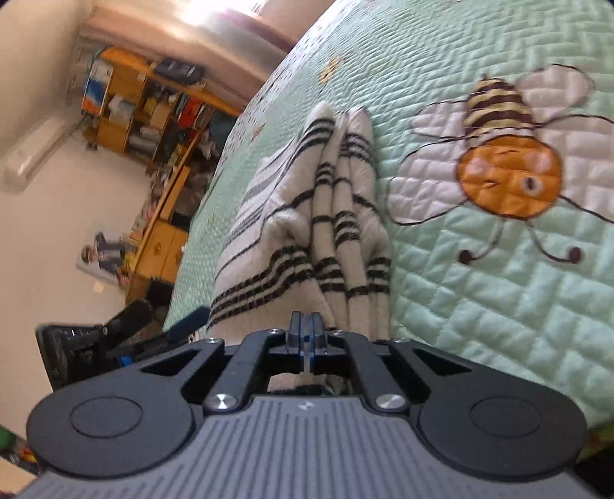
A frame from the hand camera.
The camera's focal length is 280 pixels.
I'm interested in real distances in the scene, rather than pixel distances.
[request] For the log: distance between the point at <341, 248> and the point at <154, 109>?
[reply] 2.530 m.
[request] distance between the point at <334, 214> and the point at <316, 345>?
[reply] 0.122 m.
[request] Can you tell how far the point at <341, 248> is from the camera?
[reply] 0.188 m.
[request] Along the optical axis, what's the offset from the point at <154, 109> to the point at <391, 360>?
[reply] -1.905 m.
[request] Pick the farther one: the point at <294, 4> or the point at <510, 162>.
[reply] The point at <294, 4>.
